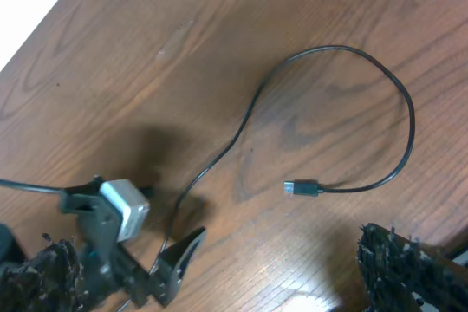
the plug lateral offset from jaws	Right by 4.1 inches
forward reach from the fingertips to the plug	8.5 inches
